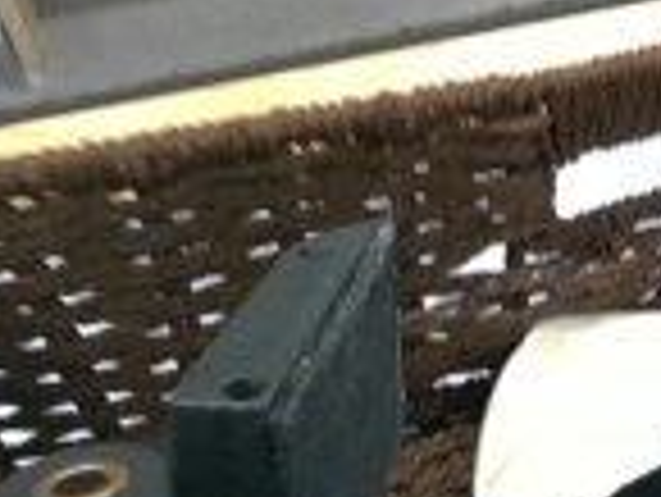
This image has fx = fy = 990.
From where this photo was taken, how far away is the spot at column 476, row 362? Answer in a sentence.
From the lens, the spot at column 476, row 362 is about 276 mm away.
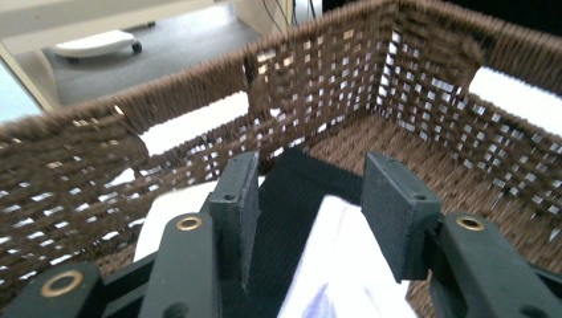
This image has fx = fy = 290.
From where this photo was taken, how far away is the spot at column 154, row 154? Answer in a sentence.
From the lens, the spot at column 154, row 154 is about 187 mm away.
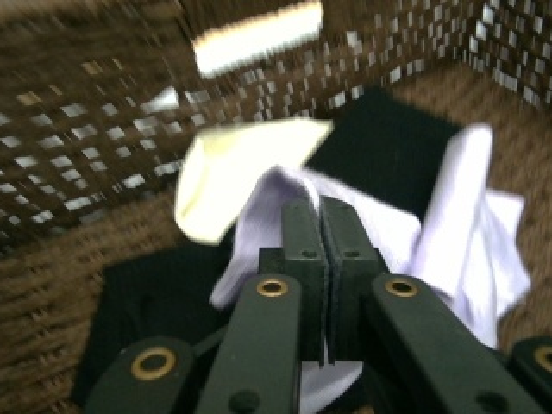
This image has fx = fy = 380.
From where this photo was taken, how far away is the spot at column 83, row 394? Answer in a sentence.
From the lens, the spot at column 83, row 394 is about 159 mm away.
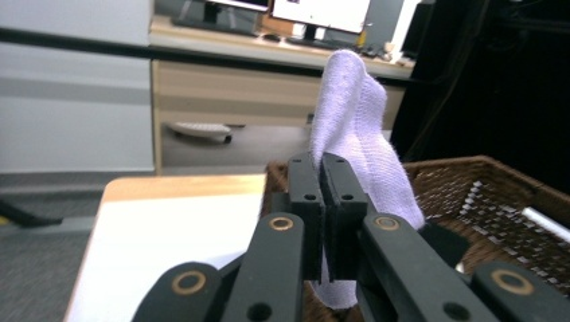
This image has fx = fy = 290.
From where this photo was taken, how far away is the spot at column 239, row 172? Answer in a sentence.
From the lens, the spot at column 239, row 172 is about 1685 mm away.
